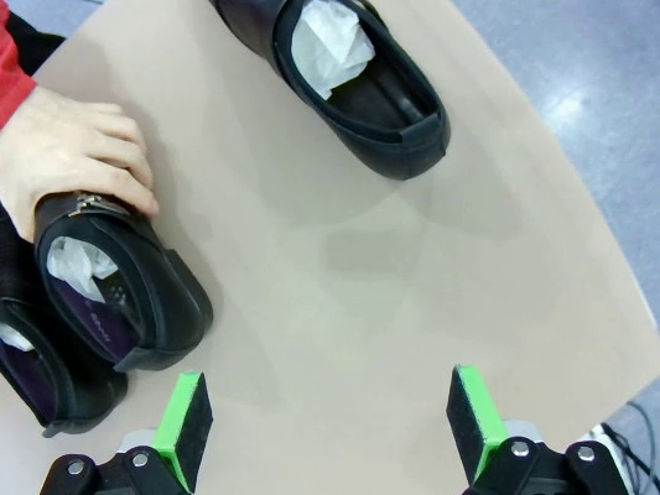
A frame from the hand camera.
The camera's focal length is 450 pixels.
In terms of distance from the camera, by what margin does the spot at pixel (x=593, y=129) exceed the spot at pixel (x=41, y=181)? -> 865 millimetres
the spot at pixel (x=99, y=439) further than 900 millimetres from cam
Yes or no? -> no
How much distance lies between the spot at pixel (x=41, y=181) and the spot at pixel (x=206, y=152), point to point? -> 137 millimetres
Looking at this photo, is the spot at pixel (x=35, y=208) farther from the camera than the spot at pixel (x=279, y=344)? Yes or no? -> no
